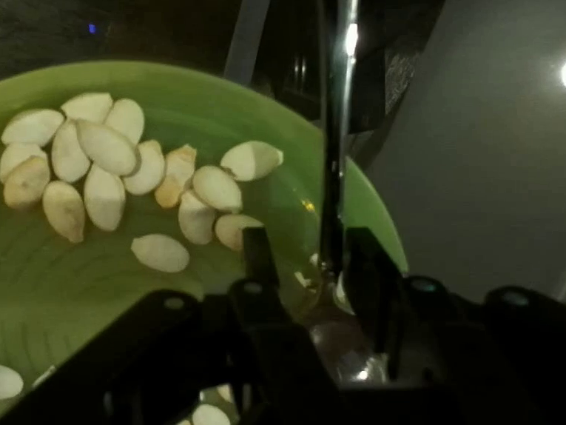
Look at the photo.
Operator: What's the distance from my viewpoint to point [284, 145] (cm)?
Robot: 16.9 cm
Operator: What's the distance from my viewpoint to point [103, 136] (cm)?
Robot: 15.5 cm
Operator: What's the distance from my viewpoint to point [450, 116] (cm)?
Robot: 19.7 cm
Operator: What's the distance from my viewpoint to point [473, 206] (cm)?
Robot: 21.0 cm
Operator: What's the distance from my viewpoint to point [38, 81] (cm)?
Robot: 14.3 cm
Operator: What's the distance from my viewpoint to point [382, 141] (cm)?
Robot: 19.5 cm
